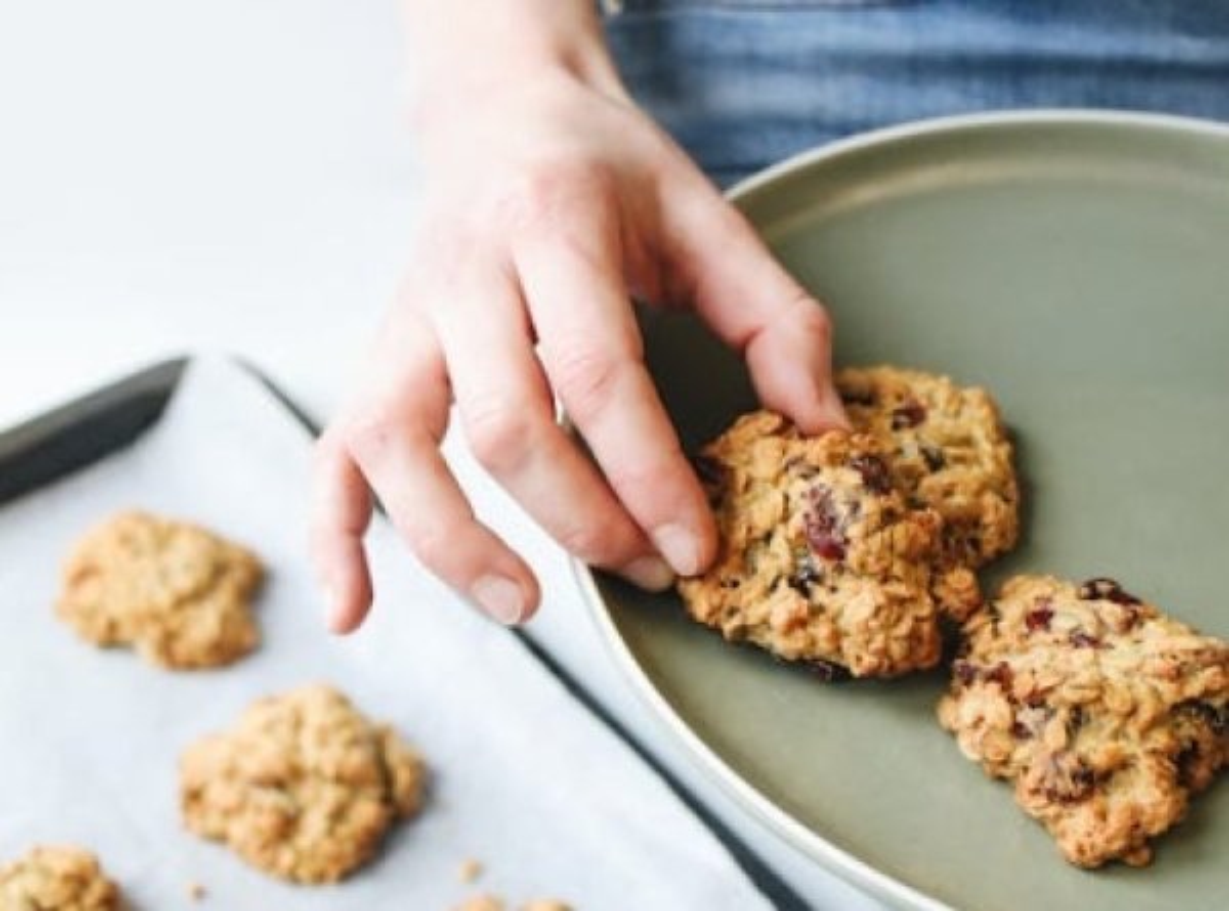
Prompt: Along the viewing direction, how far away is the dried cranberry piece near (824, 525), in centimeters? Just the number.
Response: 55.2

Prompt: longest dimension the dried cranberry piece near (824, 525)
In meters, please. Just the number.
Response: 0.015

